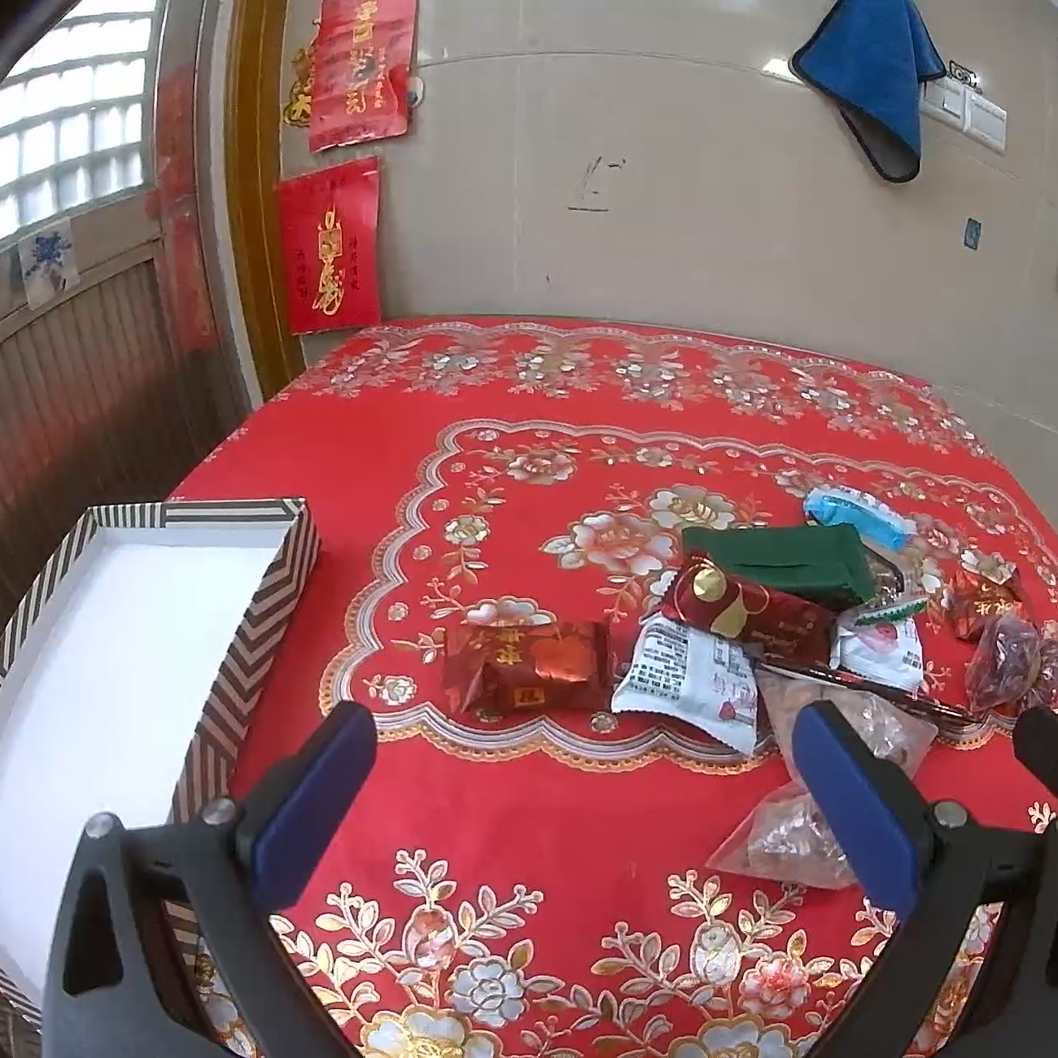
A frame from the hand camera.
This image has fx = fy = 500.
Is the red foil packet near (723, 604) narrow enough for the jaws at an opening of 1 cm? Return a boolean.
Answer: False
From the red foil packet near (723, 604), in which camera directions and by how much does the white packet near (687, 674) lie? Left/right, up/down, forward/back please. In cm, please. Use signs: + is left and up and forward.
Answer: +1.8, -2.8, -1.1
